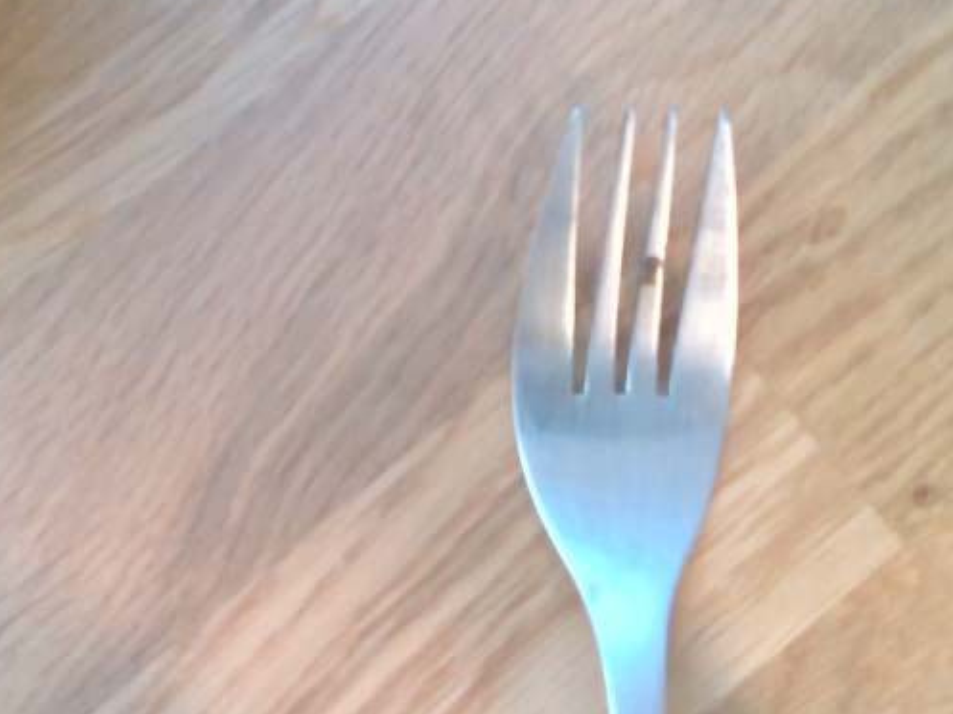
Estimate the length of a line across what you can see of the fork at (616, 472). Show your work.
Physical span ≈ 2.5 cm
Endpoints: (521, 466), (715, 479)
Apparent span = √((715 − 521)² + (479 − 466)²) = 194 px
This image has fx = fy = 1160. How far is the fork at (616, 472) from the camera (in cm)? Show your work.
Distance from the camera = focal length × physical span / apparent span = 1160 × 2.5 / 194 = 14.9 cm
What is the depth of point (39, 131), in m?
0.156
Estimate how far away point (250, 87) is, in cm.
15.8
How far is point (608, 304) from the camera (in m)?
0.153
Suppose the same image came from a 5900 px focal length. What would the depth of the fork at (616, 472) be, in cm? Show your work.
Distance from the camera = focal length × physical span / apparent span = 5900 × 2.5 / 194 = 76.0 cm
